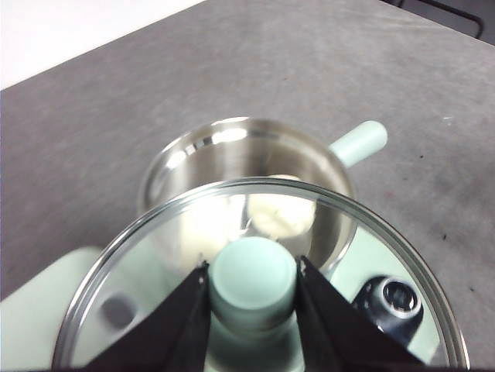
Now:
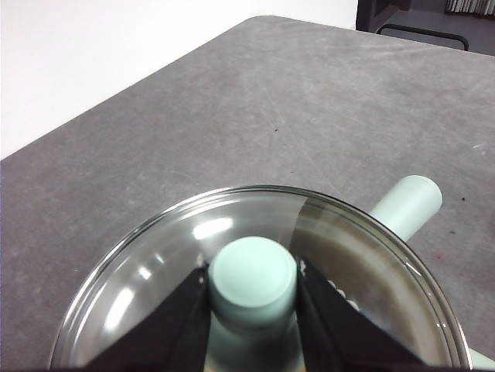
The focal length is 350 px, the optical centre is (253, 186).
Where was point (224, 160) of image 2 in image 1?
[237, 98]
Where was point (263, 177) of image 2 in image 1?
[267, 116]
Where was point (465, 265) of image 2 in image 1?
[408, 202]
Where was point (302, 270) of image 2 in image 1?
on the gripper
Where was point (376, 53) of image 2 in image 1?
[386, 23]
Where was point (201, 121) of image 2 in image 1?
[222, 61]
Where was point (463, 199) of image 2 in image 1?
[421, 157]
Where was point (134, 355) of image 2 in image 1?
on the gripper
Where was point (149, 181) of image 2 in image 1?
[174, 105]
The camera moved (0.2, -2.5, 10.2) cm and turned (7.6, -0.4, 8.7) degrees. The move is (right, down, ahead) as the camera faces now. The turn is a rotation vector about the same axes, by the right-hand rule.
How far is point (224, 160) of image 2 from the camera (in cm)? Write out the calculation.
Same point in image 1: (237, 98)
Lens distortion: small
Corrected for the turn = (237, 98) rotated by (-7.6, 0.4, -8.7) degrees = (230, 149)
Disparity in y = 149 − 160 = -11 px
Pixels from centre = 149 − 186 = -37 px
Depth = (focal length × move down − pixels from centre × move ahead) ÷ disparity = (350 × (-2.5) − (-37) × 10.2) ÷ (-11) = (-875 − (-377.4)) ÷ (-11) = -497.6 ÷ (-11) = 45.2 cm
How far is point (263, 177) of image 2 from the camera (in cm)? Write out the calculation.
Same point in image 1: (267, 116)
Lens distortion: small
Corrected for the turn = (267, 116) rotated by (-7.6, 0.4, -8.7) degrees = (262, 162)
Disparity in y = 162 − 177 = -15 px
Pixels from centre = 162 − 186 = -24 px
Depth = (focal length × move down − pixels from centre × move ahead) ÷ disparity = (350 × (-2.5) − (-24) × 10.2) ÷ (-15) = (-875 − (-244.8)) ÷ (-15) = -630.2 ÷ (-15) = 42.0 cm
